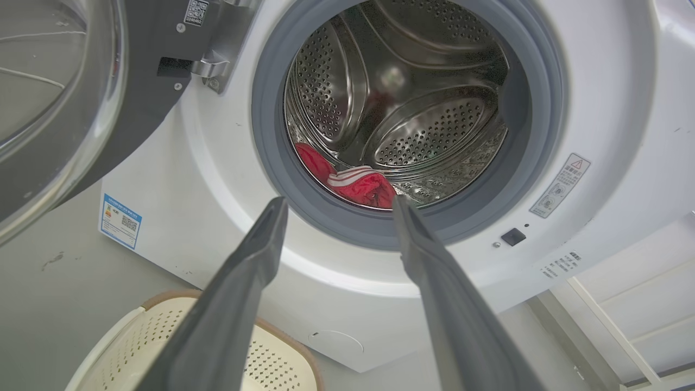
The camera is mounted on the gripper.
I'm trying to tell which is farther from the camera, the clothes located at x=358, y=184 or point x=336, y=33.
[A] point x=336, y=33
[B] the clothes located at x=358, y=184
[A] point x=336, y=33
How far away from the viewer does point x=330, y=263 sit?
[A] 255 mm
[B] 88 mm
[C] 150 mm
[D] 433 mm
[D] 433 mm
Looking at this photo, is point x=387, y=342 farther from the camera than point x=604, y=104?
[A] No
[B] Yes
[B] Yes
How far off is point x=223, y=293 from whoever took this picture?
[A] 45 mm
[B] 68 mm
[B] 68 mm
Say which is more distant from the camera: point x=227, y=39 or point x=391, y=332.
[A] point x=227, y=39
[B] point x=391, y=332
[B] point x=391, y=332
